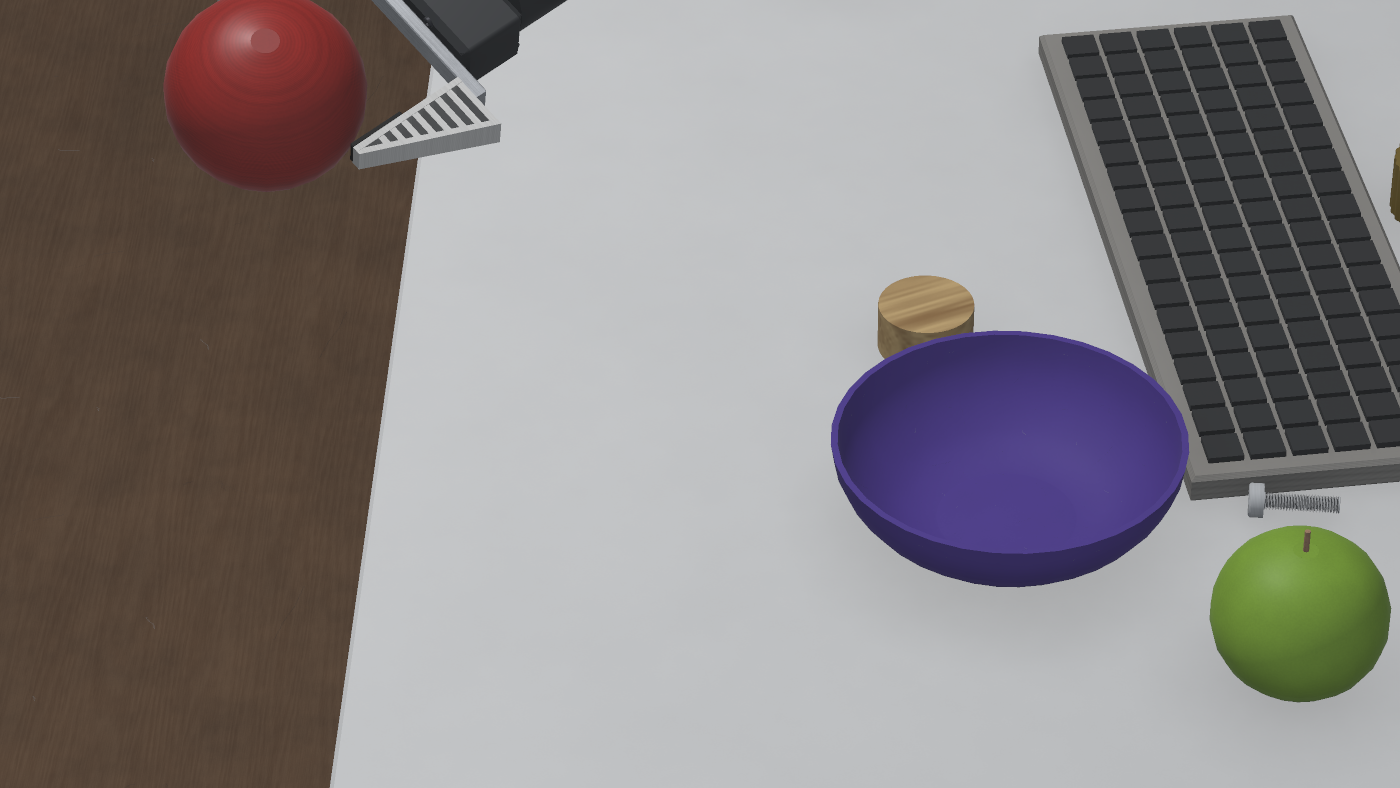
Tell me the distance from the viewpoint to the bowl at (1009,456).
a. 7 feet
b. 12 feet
a
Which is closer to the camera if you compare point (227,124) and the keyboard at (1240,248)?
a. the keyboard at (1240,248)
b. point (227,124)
b
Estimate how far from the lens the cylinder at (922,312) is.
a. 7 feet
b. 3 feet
a
